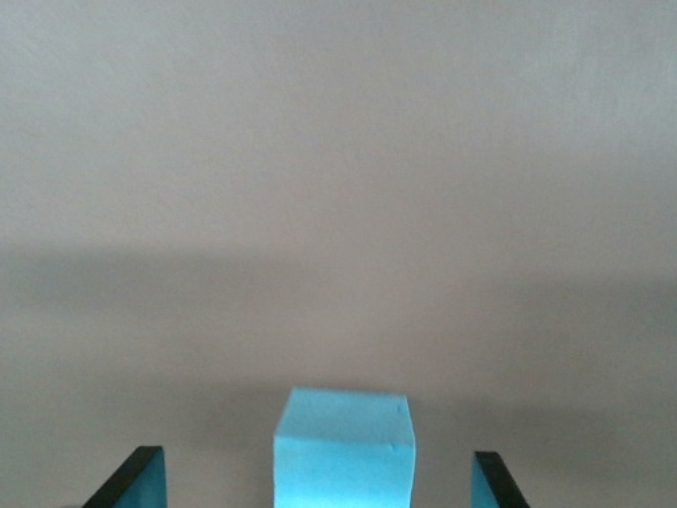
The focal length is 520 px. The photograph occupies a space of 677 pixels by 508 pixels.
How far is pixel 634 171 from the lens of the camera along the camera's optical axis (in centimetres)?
23.1

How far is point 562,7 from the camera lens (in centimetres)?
22.2

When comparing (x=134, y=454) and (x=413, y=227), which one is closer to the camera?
(x=134, y=454)

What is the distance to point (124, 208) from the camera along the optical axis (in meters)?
0.253

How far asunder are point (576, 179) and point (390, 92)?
0.093 meters

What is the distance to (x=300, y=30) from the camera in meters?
0.232

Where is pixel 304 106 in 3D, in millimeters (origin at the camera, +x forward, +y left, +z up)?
(237, 15, 66)

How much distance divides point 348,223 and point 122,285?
117mm

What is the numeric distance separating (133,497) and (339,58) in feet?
0.614

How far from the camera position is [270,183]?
0.245 m

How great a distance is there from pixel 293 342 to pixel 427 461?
9.4 centimetres

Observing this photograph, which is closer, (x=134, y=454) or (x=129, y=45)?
(x=134, y=454)

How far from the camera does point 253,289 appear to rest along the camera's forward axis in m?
0.255

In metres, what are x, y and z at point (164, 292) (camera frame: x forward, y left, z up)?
(0.259, 0.086, -0.019)

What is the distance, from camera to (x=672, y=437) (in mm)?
251

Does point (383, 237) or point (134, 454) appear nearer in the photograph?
point (134, 454)

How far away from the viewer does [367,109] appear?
0.770ft

